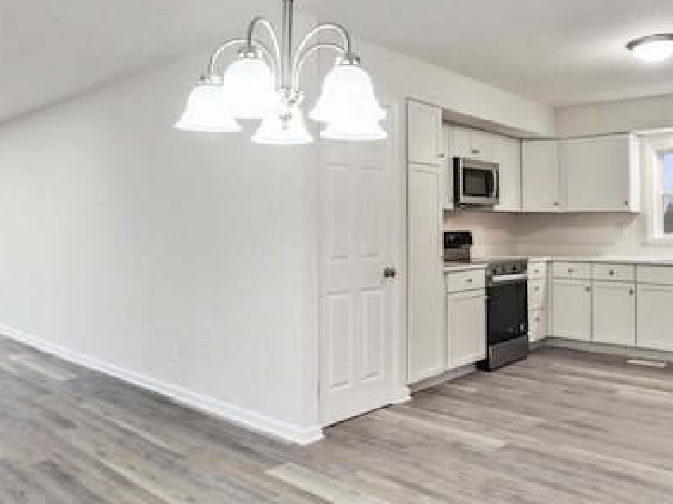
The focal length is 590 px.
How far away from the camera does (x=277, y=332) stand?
3645 mm

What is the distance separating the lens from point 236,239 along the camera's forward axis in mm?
3862

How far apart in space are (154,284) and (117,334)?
0.71 m

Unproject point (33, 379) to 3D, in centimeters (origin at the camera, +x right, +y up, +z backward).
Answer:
(-247, -103, -469)

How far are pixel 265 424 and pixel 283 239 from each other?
1134 millimetres

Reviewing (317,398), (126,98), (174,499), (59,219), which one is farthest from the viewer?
(59,219)

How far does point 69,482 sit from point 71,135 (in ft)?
11.5

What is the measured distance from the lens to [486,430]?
12.5ft

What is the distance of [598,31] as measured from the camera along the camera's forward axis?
393cm

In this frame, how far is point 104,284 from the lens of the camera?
4.94 metres

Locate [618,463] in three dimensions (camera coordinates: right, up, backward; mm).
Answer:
(1481, -1114, -3401)

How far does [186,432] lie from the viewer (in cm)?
362

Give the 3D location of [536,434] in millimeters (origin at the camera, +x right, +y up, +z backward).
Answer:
(1185, -1090, -3801)

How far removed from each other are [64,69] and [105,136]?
0.68 meters

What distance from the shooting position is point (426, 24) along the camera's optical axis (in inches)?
144

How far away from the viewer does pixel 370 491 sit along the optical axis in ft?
9.59

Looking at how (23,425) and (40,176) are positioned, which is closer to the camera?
(23,425)

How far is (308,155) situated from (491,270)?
2.51 meters

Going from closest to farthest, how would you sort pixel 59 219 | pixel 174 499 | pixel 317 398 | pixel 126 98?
pixel 174 499
pixel 317 398
pixel 126 98
pixel 59 219

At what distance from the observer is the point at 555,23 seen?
3.74 m

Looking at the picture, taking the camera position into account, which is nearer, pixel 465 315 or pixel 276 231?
pixel 276 231

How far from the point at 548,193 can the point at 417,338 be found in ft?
9.66

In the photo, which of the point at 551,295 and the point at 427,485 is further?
the point at 551,295
